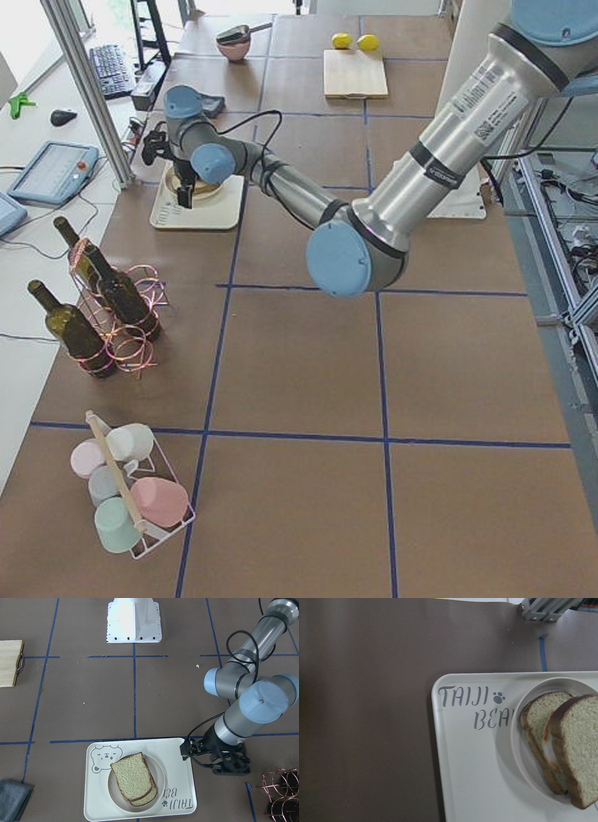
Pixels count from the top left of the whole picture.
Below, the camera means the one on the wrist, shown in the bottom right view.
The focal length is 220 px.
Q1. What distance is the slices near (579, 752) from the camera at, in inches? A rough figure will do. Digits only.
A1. 11

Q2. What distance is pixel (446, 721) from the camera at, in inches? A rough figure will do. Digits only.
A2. 13

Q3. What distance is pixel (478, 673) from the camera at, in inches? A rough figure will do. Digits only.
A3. 13

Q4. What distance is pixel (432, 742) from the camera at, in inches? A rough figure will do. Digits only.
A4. 12

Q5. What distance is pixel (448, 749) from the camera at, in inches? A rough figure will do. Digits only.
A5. 12

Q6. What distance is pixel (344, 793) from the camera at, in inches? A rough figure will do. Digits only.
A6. 11

